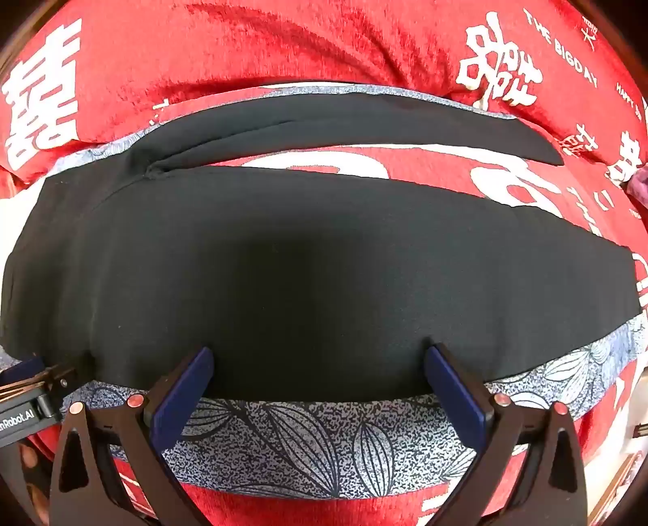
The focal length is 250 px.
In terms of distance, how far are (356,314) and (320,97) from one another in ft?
0.598

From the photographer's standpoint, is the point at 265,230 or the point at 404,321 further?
the point at 265,230

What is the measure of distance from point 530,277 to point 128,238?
268mm

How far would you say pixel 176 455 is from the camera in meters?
0.082

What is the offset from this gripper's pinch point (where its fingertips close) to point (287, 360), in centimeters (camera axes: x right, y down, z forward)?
(-1.5, 0.1, -2.3)

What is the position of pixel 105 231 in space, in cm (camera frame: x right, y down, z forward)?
(-16.4, -3.5, 13.9)

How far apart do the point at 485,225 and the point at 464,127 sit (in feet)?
0.546

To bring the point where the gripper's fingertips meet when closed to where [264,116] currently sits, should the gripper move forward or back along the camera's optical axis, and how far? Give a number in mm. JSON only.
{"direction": "forward", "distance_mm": 39}

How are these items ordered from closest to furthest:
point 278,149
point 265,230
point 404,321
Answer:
point 404,321
point 265,230
point 278,149

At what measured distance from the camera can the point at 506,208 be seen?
0.143m

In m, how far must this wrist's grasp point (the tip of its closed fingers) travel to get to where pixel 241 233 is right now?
0.074

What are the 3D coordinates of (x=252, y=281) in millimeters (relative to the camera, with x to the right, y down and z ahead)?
(-32, 3, 121)

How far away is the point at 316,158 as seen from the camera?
0.182 meters

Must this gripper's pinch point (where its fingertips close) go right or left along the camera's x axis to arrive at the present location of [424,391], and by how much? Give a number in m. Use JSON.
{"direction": "right", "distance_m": 0.048}

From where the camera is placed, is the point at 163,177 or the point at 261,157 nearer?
the point at 163,177

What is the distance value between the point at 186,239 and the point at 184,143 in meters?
0.098

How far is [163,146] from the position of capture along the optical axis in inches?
6.11

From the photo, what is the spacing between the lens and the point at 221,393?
0.327ft

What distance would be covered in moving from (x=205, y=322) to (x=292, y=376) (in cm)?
4.9

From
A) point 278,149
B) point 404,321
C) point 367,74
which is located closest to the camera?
point 404,321

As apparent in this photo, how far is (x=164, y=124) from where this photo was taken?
15.3 cm

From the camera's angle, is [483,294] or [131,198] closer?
[483,294]

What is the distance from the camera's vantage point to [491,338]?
0.105m

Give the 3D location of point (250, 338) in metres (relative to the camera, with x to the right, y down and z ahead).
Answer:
(-0.031, 0.029, 0.110)

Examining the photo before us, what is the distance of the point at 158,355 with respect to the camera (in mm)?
105

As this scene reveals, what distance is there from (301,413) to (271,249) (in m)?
0.082

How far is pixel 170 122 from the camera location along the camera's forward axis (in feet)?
0.506
